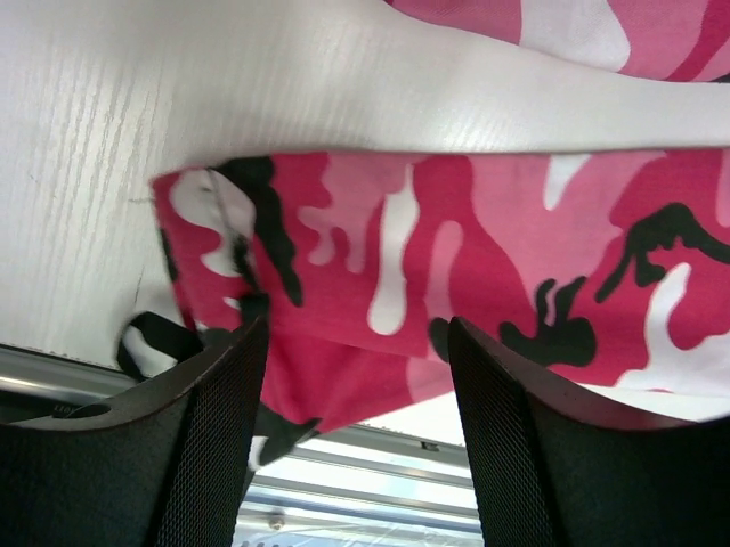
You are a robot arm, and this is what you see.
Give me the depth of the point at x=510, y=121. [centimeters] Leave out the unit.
21
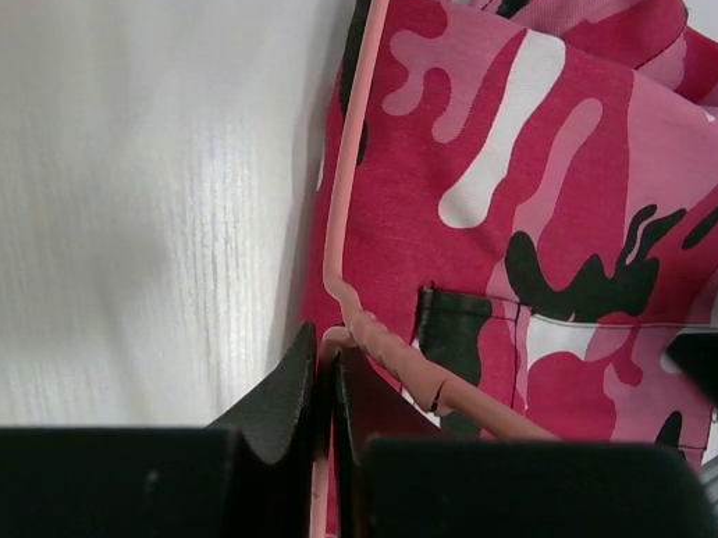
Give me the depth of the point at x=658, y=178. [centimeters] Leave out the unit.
24
